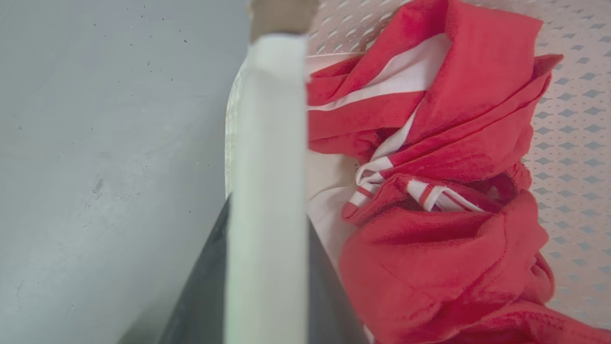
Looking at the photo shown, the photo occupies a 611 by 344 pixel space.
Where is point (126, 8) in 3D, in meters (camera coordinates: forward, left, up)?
(0.370, 0.230, 0.212)

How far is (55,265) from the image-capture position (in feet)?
1.14

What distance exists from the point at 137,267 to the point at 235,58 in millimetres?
307

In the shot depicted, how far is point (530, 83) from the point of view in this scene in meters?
0.20

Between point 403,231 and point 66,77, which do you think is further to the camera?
point 66,77

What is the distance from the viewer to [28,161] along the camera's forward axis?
33.3 centimetres

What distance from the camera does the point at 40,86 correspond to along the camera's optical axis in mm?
339

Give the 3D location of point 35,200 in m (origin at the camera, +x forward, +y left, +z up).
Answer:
(0.337, 0.331, -0.036)

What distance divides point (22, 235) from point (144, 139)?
0.624 ft

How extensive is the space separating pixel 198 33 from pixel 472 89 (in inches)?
13.48

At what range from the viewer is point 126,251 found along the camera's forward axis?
1.223 ft

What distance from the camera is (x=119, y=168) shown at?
36.5 centimetres

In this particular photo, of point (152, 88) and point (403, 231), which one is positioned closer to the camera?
point (403, 231)

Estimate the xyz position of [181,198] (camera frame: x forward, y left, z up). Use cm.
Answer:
(39.2, 16.5, -3.5)

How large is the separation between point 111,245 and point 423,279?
368mm

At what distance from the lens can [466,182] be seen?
219 millimetres

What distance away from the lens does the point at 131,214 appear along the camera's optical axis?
1.221ft

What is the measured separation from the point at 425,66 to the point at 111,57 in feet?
1.22

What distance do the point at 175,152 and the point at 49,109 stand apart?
0.527 feet

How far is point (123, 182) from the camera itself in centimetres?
36.7

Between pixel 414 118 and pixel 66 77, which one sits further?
pixel 66 77
